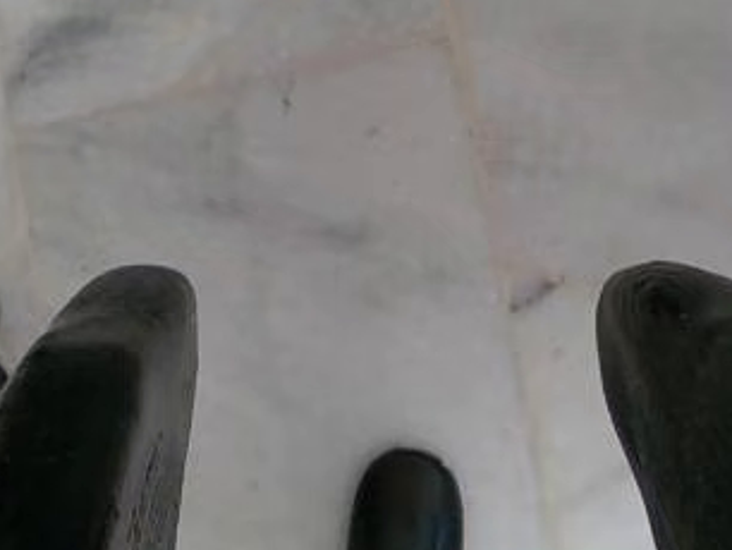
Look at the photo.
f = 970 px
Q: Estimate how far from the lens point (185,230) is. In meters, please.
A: Roughly 0.669 m.
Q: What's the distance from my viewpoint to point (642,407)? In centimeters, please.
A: Roughly 9.4 cm.
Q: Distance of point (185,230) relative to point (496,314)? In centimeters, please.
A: Roughly 22.1 cm.
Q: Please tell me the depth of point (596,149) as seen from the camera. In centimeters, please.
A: Roughly 68.2 cm.
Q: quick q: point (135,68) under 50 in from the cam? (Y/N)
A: Y.
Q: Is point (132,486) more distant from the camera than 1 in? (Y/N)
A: Y.
